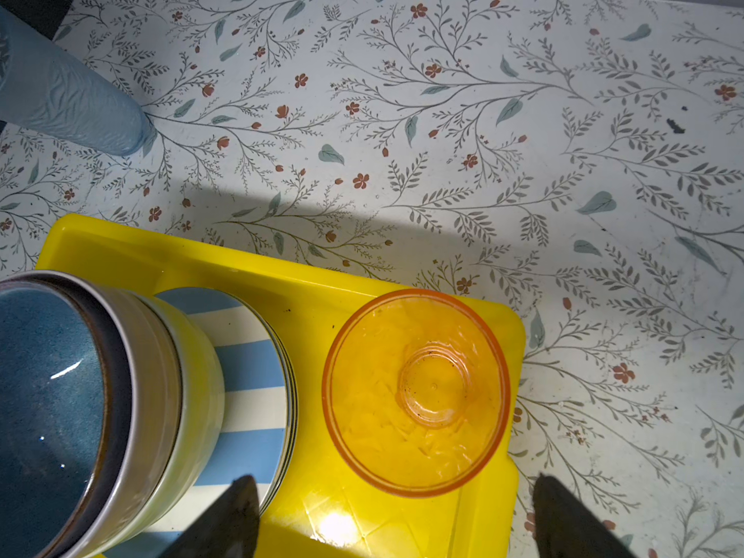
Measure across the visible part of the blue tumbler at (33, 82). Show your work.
Actual span ≈ 7.9 cm
Edge pixels: (7, 121), (59, 47)
Span in pixels = sqrt((59 - 7)^2 + (121 - 47)^2) = 90 px
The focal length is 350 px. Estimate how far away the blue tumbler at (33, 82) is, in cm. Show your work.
Distance from the camera = focal length * actual span / span in pixels = 350 * 7.9 / 90 = 30.7 cm
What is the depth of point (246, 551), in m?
0.088
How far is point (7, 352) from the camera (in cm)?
21.6
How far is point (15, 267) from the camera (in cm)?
40.2
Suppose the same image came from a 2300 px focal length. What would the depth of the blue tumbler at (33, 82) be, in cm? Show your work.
Distance from the camera = focal length * actual span / span in pixels = 2300 * 7.9 / 90 = 201.9 cm
